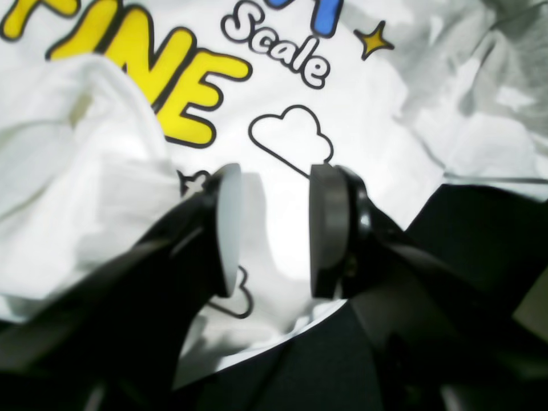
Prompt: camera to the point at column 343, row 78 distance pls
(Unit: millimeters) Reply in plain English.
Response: Relative to the camera, the point at column 343, row 78 sits at a depth of 196 mm.

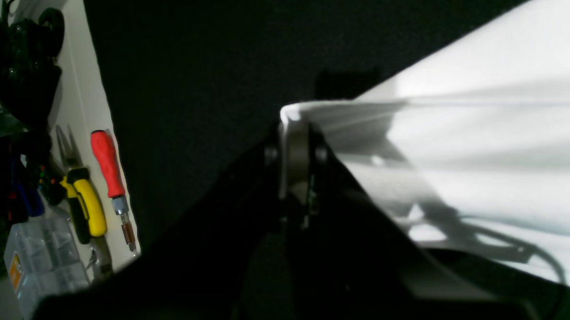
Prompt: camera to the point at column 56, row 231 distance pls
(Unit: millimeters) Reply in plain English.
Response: Relative to the camera, the point at column 56, row 231 sits at a depth of 376 mm.

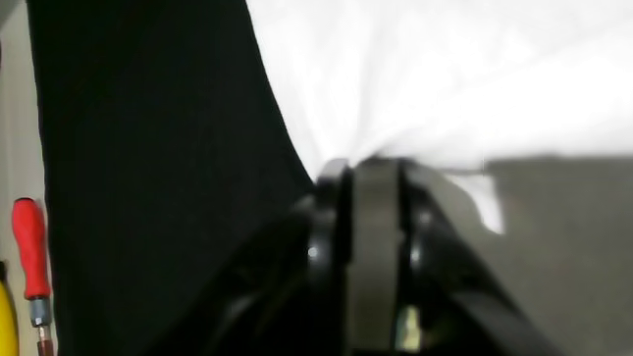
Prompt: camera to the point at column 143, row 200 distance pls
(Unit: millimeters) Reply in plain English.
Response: Relative to the camera, the point at column 143, row 200 sits at a depth of 341 mm.

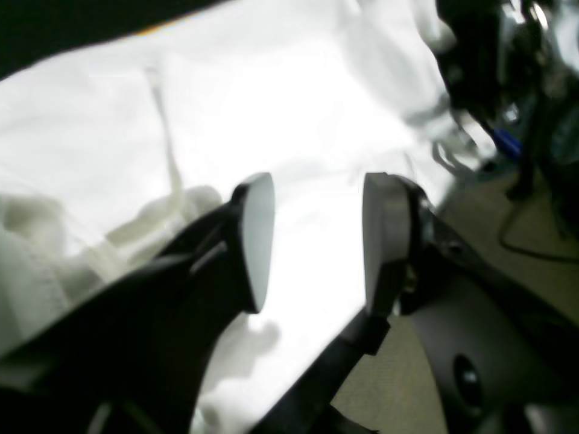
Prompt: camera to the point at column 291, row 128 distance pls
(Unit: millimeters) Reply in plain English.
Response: Relative to the camera, the point at column 291, row 128 sits at a depth of 195 mm.

